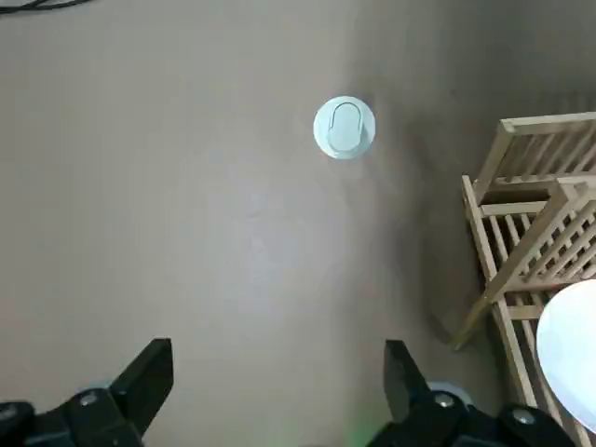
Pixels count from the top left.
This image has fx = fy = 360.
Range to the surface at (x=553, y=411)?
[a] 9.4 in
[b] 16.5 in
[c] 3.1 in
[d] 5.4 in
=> [b]
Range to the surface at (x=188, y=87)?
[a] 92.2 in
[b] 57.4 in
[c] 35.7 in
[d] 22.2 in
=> [d]
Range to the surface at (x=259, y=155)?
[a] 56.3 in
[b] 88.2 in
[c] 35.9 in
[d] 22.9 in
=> [d]
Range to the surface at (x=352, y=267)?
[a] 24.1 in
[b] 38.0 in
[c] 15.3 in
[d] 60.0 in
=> [a]
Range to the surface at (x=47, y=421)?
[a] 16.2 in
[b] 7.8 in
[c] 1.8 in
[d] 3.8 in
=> [d]
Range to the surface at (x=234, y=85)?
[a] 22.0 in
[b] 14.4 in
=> [a]
